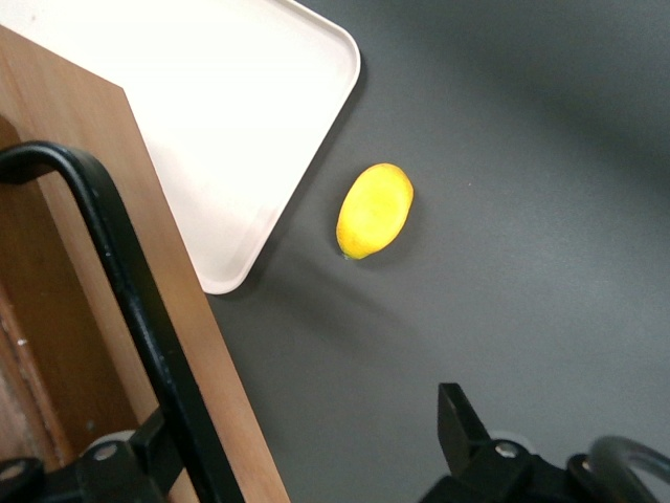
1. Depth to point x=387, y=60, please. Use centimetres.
Roughly 36 centimetres.
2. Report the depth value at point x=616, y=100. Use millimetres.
Roughly 340 millimetres.
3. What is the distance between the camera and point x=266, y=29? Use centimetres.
Roughly 37 centimetres.
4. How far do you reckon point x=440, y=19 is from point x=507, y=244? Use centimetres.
Roughly 21 centimetres.
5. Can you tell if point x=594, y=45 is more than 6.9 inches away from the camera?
Yes.
